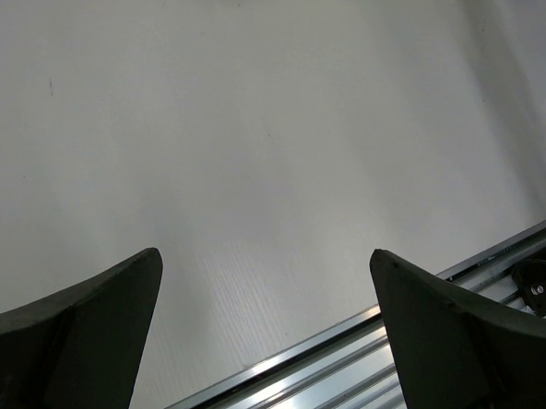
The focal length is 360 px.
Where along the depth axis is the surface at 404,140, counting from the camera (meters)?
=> Seen from the camera, the surface at 404,140 lies at a depth of 0.452 m.
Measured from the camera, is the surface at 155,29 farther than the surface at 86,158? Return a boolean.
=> true
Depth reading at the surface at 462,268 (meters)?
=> In this image, the depth of the surface at 462,268 is roughly 0.431 m.
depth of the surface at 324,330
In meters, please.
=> From the lens, the surface at 324,330 is about 0.364 m away.
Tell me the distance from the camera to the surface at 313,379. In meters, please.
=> From the viewpoint of this photo, the surface at 313,379 is 0.348 m away.
